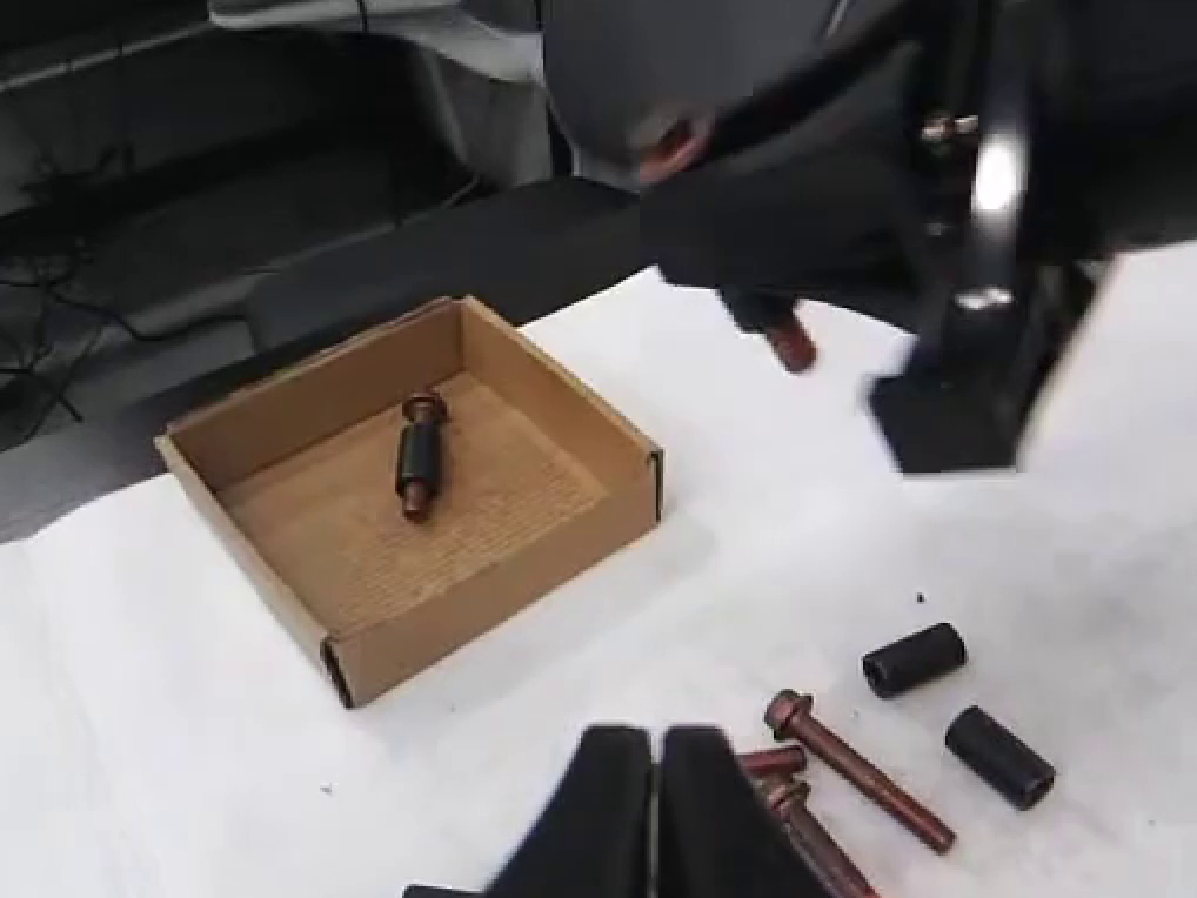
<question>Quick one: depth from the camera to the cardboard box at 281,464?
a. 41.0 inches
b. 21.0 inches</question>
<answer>b</answer>
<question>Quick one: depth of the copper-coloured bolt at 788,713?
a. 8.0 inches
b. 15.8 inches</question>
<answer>b</answer>
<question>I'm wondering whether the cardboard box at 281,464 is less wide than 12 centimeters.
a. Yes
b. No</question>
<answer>b</answer>
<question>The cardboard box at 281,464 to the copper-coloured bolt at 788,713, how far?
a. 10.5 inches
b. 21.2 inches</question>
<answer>a</answer>
